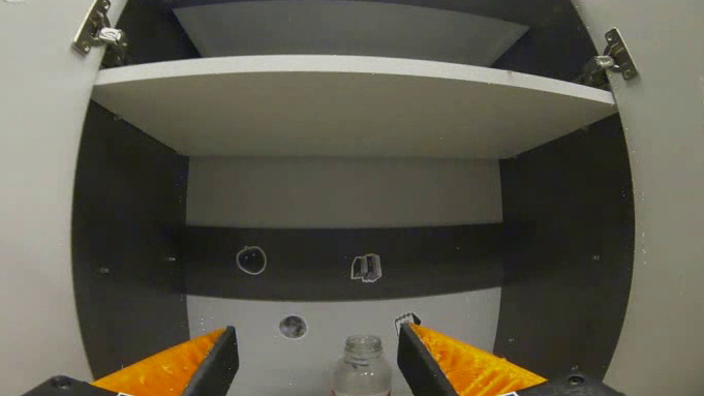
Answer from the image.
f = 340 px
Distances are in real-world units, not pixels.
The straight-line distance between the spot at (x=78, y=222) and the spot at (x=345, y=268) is 0.337 metres.
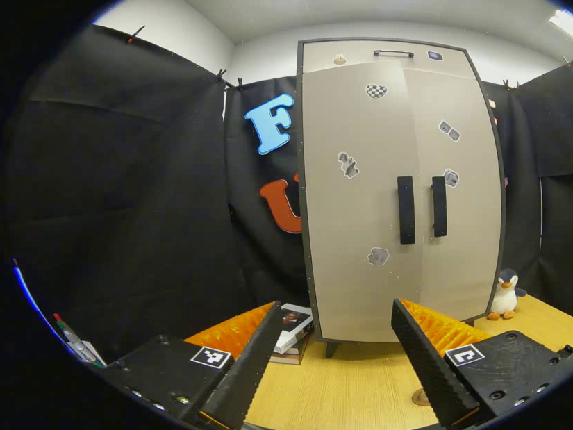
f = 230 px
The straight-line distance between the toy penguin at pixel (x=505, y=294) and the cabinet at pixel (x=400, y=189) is 0.626 metres.
